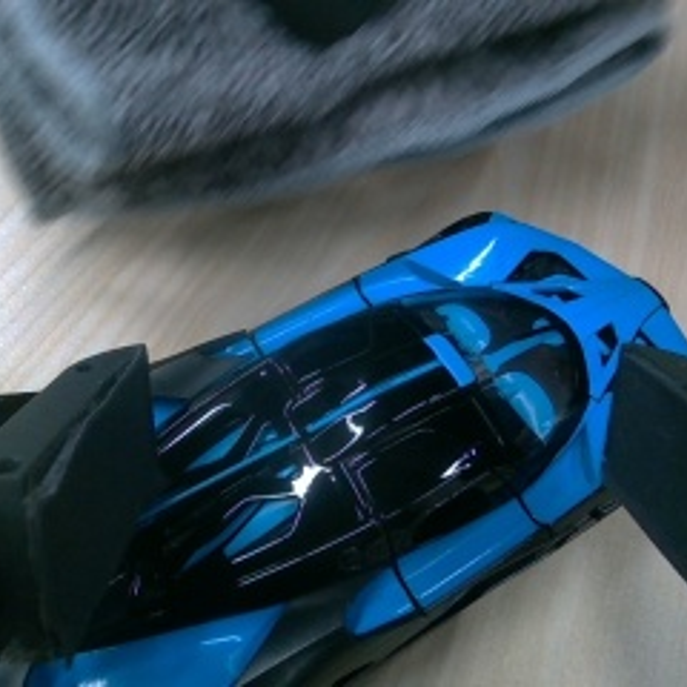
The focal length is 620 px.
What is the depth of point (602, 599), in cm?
12.0
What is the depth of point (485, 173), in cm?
18.8
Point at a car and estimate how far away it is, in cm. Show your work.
Position in the image: (382, 427)
Endpoints: (269, 323), (414, 634)
Size in pixels = sqrt((414 - 269)^2 + (634 - 323)^2) = 343 px
True size: about 6.2 cm
Distance = focal length * true size / size in pixels = 620 * 6.2 / 343 = 11.2 cm
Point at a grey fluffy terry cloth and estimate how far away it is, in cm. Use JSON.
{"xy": [170, 104], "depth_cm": 12.1}
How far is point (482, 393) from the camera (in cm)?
11.0
